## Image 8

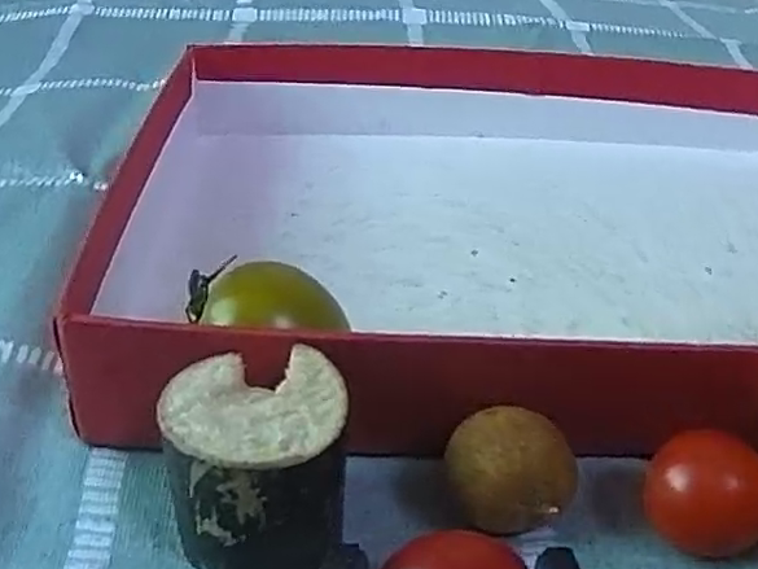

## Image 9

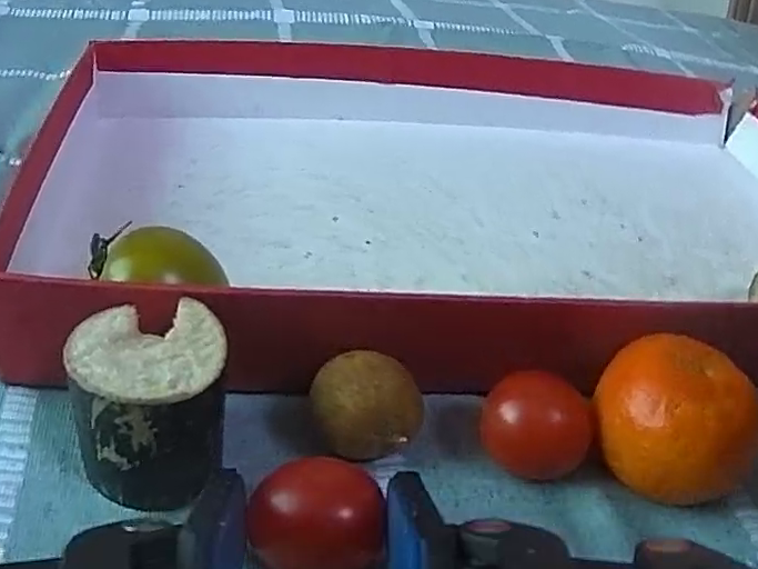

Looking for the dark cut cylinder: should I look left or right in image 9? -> Left.
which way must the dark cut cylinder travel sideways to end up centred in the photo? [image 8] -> Right.
